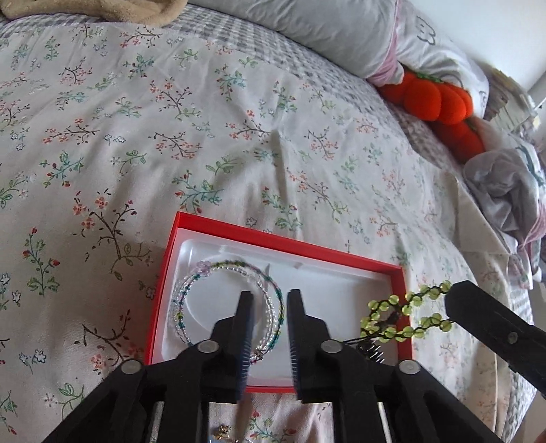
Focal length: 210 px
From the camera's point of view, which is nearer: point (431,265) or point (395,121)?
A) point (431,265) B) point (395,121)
A)
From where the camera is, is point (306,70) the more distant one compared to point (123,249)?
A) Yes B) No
A)
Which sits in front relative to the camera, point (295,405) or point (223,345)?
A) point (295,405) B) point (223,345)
B)
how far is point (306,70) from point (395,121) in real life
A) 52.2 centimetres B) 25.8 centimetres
B)
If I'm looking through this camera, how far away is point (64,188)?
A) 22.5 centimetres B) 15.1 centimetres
B)
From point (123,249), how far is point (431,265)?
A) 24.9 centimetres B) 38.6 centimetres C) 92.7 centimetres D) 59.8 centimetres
B)
